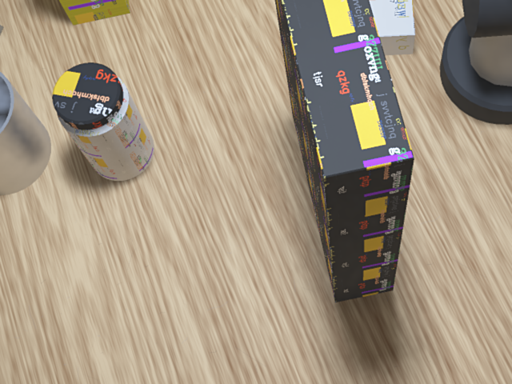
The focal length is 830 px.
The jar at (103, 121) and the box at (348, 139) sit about 11.3 inches from each other.
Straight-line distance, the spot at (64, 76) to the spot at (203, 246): 7.9 inches.
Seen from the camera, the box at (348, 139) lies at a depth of 19.0 inches.
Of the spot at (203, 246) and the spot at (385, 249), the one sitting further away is the spot at (203, 246).
